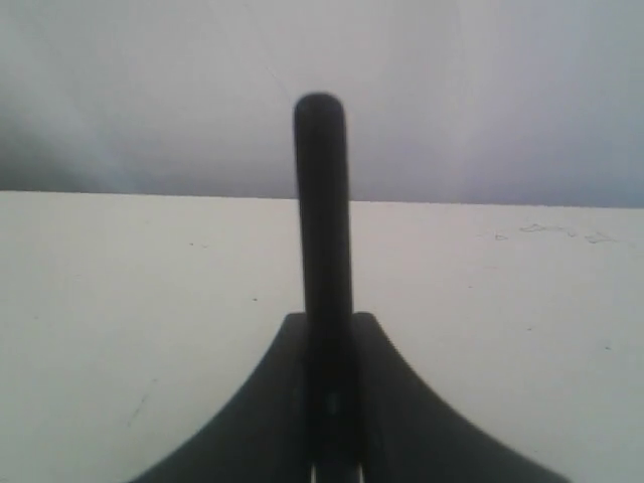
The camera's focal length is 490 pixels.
I'd like the distance from the camera to point (232, 447).
Options: 4 cm | 7 cm | 13 cm
Answer: 7 cm
Point (86, 465) is how far from point (397, 231)?
Options: 33 cm | 111 cm | 60 cm
Answer: 33 cm
What distance is point (86, 465) from the camera at?
Options: 100 cm | 63 cm | 25 cm | 40 cm
Answer: 40 cm
Are the camera and point (397, 231) separated by more than 30 cm?
Options: No | Yes
Answer: Yes
What's nearer the camera in this picture, point (540, 76) or point (64, 142)?
Options: point (64, 142) | point (540, 76)
Answer: point (540, 76)
Estimate depth: point (505, 90).
Options: 88 cm | 45 cm
Answer: 45 cm
Does point (242, 286) lie beyond 40 cm of the camera?
Options: Yes | No
Answer: Yes
Could you tell me how far apart point (232, 447) and point (540, 76) really are?
Options: 44 cm | 28 cm
Answer: 44 cm
